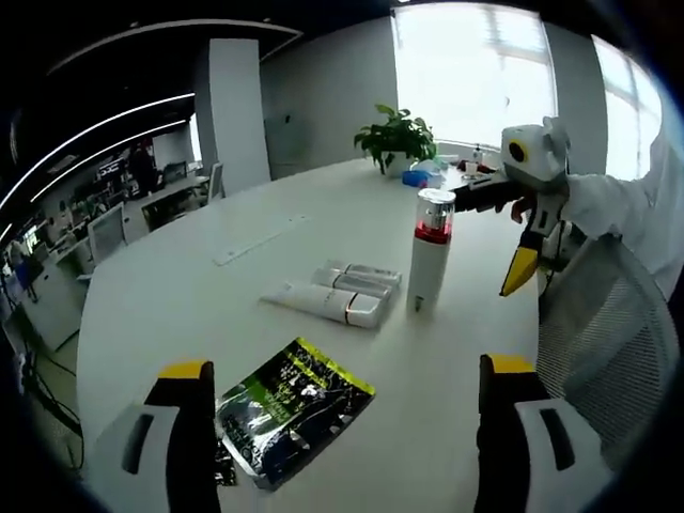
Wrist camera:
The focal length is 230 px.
Prompt: distance from camera to pixel (484, 269) in m? No need to be exact. Tell me briefly.
Response: Pixel (484, 269) sits about 0.4 m away.

Prompt: How far into the scene is pixel (174, 122), counting from the camera in m? No need to be exact. Tell me briefly.
Response: About 3.8 m.

Prompt: Estimate the camera's range to the white table at (171, 290). Measure in m. No need to be exact. Tell me briefly.
Response: Its depth is about 0.4 m.

Prompt: Is it the spray bottle at (430, 252) or pixel (370, 82) that's farther from the camera? Tell me briefly.
Response: It would be pixel (370, 82).

Prompt: Depth check: which is nearer the camera, pixel (294, 119) or pixel (493, 135)? Tell me briefly.
Response: Pixel (493, 135) is nearer.

